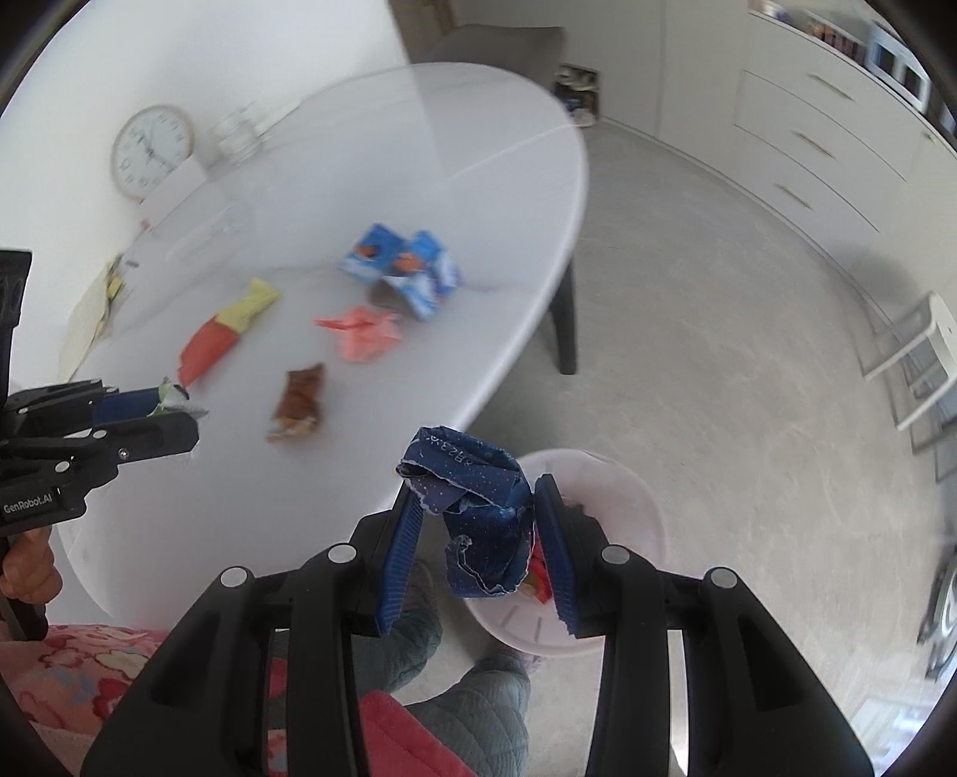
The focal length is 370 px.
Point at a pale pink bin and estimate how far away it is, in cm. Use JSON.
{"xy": [622, 496], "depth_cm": 43.7}
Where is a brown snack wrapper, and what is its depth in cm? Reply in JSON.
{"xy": [299, 404], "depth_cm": 22.7}
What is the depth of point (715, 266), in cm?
104.1
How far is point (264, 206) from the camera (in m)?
0.392
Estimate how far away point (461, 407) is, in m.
0.222
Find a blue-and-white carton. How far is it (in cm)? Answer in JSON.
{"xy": [407, 269], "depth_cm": 22.6}
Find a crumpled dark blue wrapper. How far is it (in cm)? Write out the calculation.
Position in the image: (479, 508)
Edges: (444, 521), (527, 482)
Size in the image = √((527 - 444)² + (521 - 482)²) = 92 px
True size ≈ 2.8 cm
Depth = focal length × true size / size in the image = 370 × 2.8 / 92 = 11.3 cm
